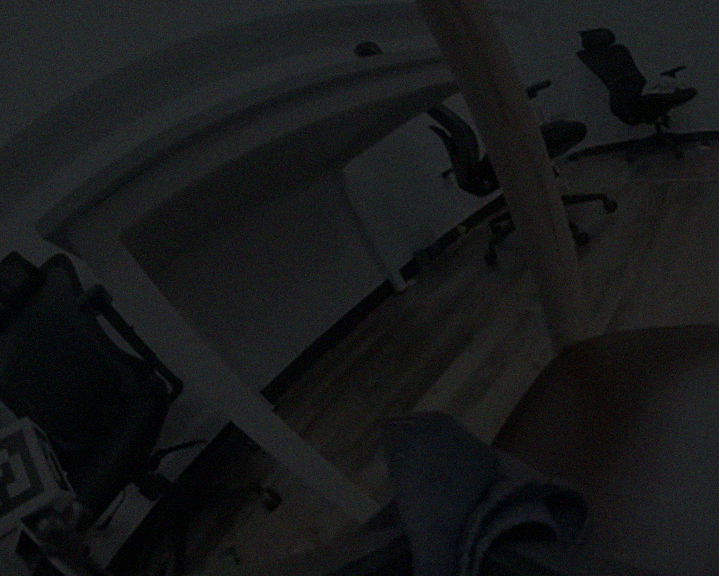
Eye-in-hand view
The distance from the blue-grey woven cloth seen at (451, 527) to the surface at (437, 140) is 2.17 m.
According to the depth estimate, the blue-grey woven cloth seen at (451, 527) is 0.07 m from the camera.
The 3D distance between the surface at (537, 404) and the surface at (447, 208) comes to 1.98 m.
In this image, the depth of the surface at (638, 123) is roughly 1.83 m.
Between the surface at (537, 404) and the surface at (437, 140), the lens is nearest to the surface at (537, 404).
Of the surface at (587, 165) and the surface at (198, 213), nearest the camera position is the surface at (198, 213).
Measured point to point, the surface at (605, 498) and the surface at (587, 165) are 3.01 m apart.
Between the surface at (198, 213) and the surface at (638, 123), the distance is 2.89 m.
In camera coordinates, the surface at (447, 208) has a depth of 1.98 m.
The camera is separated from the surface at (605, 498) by 0.07 m.
